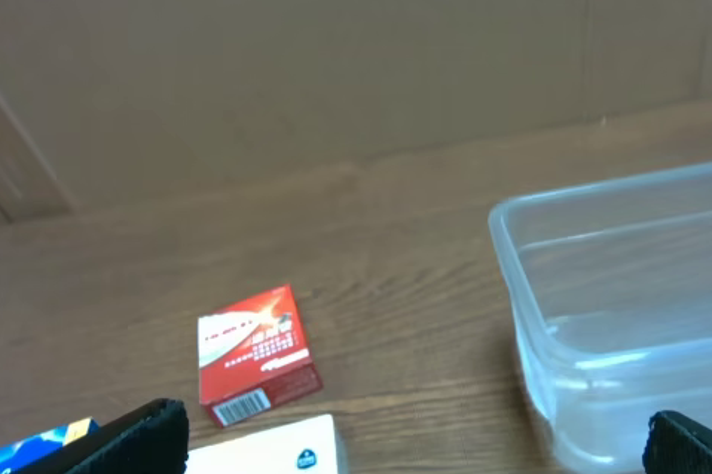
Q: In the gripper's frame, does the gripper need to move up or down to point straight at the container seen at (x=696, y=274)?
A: Down
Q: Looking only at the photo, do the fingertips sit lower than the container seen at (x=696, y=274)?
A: Yes
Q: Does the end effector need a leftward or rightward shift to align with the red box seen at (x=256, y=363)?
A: Left
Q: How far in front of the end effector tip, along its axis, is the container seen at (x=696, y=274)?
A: 0.223 m
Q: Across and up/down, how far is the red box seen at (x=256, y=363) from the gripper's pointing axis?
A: 0.102 m to the left, then 0.125 m down
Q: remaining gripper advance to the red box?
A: 0.178 m
